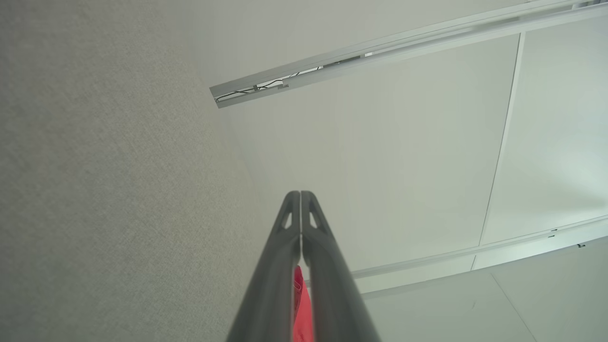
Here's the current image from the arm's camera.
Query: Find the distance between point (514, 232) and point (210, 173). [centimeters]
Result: About 115.8 cm.
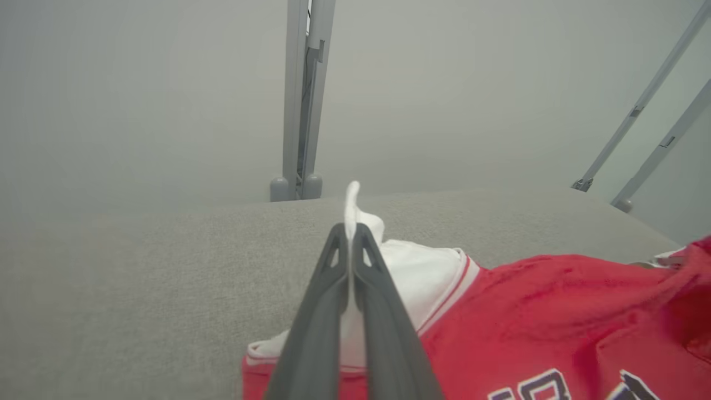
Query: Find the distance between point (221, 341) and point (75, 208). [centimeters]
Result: About 53.6 cm.
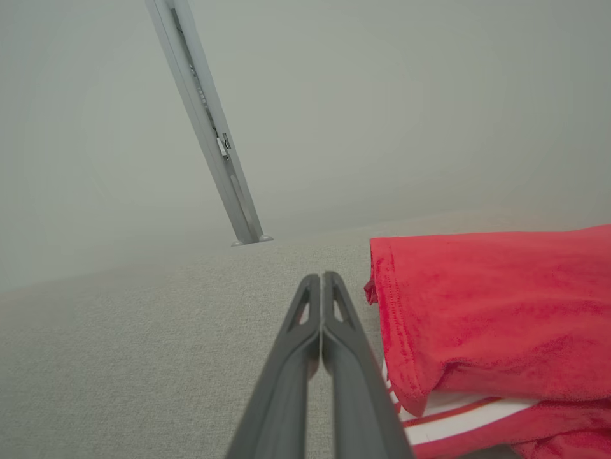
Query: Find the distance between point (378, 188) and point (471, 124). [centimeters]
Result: About 22.9 cm.
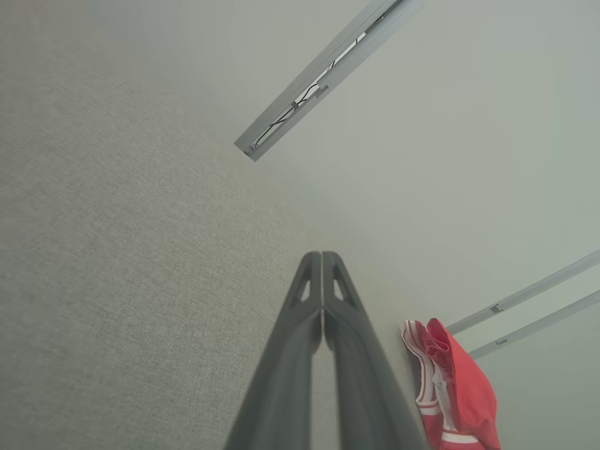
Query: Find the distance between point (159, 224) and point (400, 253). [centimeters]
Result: About 86.6 cm.
